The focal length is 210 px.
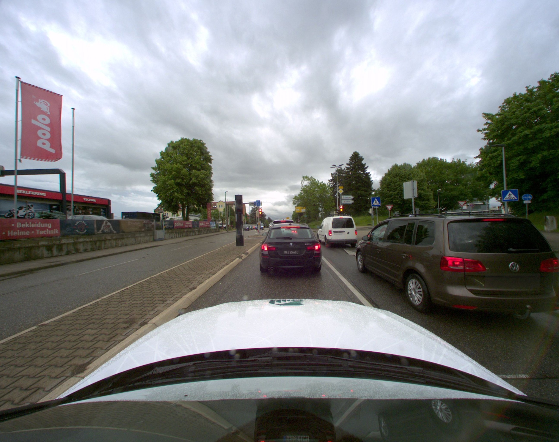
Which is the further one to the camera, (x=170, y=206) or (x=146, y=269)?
(x=170, y=206)

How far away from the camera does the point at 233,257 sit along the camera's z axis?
822 centimetres

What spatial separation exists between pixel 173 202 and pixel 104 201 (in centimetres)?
989

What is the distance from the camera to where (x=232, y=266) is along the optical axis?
6.89 meters

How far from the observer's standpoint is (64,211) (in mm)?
27652

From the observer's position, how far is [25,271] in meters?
8.20

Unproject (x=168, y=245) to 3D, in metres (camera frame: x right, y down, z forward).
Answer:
(-9.67, 2.10, 17.53)

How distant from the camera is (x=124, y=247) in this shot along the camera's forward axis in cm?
1554

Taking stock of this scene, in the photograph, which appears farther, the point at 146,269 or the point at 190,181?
the point at 190,181

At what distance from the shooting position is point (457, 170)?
60.3 m

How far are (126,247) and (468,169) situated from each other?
79.7 metres

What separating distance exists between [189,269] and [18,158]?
12.6m

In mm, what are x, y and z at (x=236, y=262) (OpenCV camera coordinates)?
(-1699, 1524, 7507)

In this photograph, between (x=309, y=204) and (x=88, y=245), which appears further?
(x=309, y=204)

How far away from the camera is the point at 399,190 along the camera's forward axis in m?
50.0

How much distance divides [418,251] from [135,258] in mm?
12001

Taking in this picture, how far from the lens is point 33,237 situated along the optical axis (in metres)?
10.5

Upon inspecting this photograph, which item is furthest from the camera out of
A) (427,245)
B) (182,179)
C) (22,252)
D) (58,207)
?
(182,179)

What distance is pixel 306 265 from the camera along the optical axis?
545cm

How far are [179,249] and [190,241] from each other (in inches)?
265

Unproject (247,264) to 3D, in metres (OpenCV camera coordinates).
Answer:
(-1.27, 1.57, 7.49)

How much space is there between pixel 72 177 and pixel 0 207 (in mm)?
18130

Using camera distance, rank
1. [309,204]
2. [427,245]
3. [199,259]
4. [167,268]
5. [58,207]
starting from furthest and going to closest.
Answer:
[309,204]
[58,207]
[199,259]
[167,268]
[427,245]
